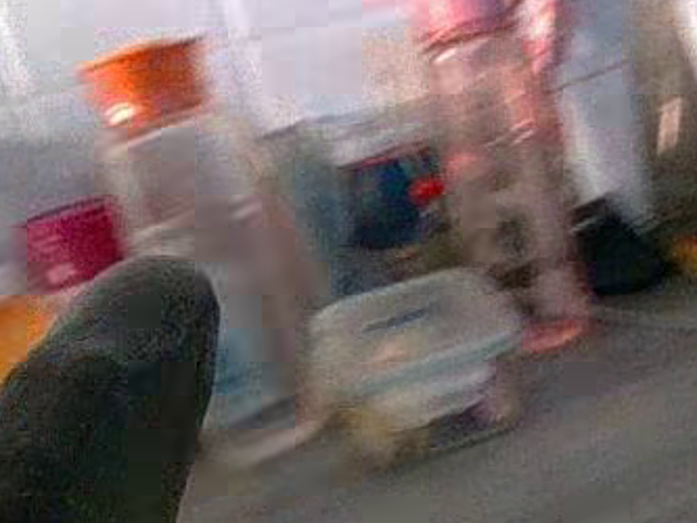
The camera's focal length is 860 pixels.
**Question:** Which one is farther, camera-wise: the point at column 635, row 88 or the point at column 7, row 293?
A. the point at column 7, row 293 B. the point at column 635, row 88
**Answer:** B

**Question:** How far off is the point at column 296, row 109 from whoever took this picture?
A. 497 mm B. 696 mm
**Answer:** B

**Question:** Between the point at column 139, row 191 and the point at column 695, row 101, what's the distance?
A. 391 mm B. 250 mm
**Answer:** A

